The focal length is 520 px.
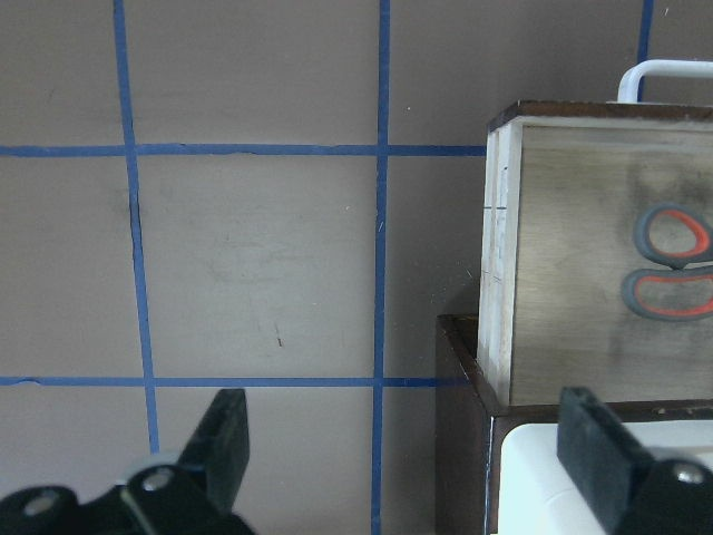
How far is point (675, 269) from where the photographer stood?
0.397 meters

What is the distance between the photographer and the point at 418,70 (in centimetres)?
48.0

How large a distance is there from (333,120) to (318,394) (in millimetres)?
275

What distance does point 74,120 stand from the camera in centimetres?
48.5

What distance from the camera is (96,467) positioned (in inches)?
21.86

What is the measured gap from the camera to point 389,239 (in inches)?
20.12

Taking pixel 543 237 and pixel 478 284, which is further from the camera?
pixel 478 284

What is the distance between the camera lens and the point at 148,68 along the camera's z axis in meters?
0.477

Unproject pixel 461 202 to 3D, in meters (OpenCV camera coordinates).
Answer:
(0.093, -0.062, 0.505)

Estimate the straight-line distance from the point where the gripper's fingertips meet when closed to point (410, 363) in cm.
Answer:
38.4

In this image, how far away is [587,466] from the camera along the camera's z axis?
0.409 ft

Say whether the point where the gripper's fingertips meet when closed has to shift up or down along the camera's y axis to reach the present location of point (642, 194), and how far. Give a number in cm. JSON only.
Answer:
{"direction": "up", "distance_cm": 9.3}

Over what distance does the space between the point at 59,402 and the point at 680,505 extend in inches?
23.36

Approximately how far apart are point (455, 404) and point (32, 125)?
1.508 ft

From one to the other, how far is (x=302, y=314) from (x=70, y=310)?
23.2 cm

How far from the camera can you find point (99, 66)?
0.476m

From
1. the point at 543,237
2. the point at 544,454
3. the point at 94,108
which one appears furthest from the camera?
the point at 94,108

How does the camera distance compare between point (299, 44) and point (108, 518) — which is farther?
point (299, 44)

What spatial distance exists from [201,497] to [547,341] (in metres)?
0.351

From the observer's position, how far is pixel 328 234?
50.9cm

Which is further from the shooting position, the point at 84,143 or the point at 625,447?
the point at 84,143

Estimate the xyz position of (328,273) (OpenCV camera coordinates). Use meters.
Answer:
(-0.037, 0.007, 0.517)

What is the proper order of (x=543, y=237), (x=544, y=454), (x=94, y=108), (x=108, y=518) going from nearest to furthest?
(x=108, y=518), (x=544, y=454), (x=543, y=237), (x=94, y=108)

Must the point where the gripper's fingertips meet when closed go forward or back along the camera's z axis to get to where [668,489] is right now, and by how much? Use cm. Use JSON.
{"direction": "back", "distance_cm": 6.5}

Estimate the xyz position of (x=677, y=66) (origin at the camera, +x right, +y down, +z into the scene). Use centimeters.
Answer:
(21.0, -13.5, 34.8)

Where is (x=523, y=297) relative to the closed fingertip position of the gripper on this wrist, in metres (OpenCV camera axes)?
(0.109, -0.015, 0.238)

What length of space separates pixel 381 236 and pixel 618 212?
0.212 metres
